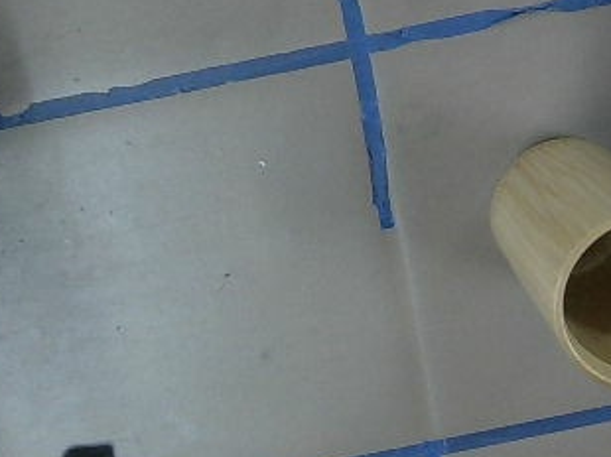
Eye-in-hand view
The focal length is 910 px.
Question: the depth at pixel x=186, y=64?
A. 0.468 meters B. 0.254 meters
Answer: A

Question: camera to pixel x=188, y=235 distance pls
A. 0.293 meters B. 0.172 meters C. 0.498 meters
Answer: C

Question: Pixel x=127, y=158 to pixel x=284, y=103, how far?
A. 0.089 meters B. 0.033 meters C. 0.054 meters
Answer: A

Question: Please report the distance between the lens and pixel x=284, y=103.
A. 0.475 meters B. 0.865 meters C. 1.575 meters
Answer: A

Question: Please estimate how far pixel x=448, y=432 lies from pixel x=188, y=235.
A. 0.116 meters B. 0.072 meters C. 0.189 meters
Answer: C

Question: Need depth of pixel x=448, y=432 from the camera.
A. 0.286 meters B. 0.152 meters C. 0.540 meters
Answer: C

